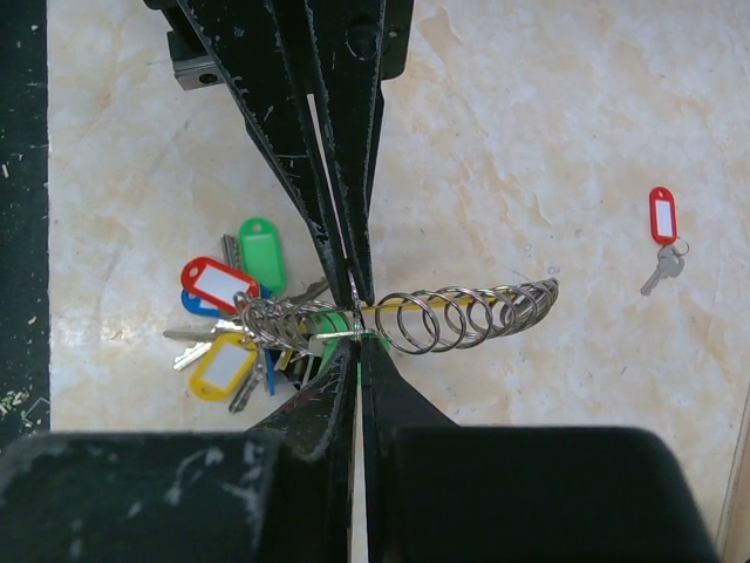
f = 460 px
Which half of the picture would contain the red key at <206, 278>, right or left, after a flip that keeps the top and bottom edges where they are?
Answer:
Right
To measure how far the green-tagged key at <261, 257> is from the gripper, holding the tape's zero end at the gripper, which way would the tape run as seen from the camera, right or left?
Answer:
Left
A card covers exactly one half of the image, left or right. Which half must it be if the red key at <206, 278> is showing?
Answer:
Right
